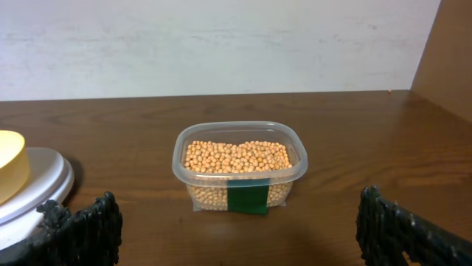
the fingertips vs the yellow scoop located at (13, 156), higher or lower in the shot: lower
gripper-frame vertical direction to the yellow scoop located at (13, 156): down
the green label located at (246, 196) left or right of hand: right
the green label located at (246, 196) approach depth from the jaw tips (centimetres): 14.7
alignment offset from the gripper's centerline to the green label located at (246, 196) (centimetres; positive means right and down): [1.4, 11.0]
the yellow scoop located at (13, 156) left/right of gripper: left
